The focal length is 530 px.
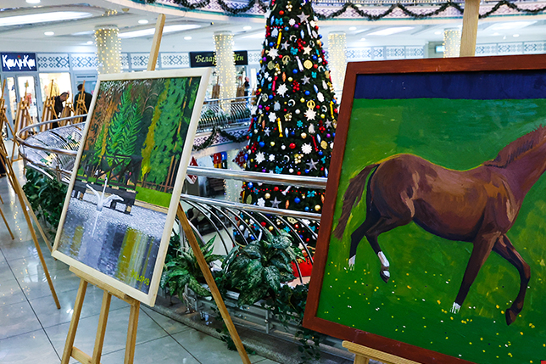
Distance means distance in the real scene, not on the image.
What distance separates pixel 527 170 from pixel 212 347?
2.11 metres

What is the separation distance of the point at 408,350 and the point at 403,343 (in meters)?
0.02

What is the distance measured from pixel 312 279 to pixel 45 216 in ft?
15.6

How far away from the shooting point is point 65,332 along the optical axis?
10.8ft

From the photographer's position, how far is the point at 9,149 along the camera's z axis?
612 inches

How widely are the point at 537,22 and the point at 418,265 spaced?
86.7 feet

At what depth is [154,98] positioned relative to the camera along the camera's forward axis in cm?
212

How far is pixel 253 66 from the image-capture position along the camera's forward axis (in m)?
25.8

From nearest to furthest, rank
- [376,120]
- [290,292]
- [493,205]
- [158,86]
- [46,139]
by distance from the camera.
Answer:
[493,205], [376,120], [158,86], [290,292], [46,139]

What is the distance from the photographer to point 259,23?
17.2 metres

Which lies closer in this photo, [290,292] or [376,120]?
[376,120]

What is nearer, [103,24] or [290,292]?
[290,292]

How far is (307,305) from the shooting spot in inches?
67.0

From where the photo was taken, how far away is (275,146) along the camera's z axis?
5.16 metres

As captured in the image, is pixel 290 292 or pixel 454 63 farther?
pixel 290 292

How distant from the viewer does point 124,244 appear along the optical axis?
2034 mm

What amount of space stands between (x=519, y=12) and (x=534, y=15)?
0.76 metres

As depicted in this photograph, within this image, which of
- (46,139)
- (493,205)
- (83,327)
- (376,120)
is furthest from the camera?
(46,139)

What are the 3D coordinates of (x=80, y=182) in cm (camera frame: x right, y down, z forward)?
(-86, 0, 239)

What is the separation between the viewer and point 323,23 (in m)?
18.1

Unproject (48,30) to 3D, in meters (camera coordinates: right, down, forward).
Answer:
(-6.50, -4.40, 15.52)

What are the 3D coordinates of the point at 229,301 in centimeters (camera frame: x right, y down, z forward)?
(-24, 67, 298)

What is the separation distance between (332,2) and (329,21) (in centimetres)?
62
